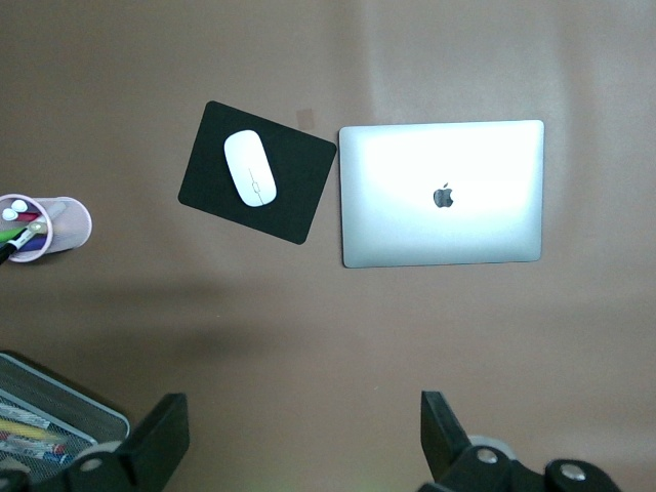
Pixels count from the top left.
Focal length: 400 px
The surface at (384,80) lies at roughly 23.0 in from the camera.
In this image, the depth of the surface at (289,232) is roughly 24.2 in.
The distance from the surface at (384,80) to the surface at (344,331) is 15.3 in.
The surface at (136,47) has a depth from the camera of 23.1 in.
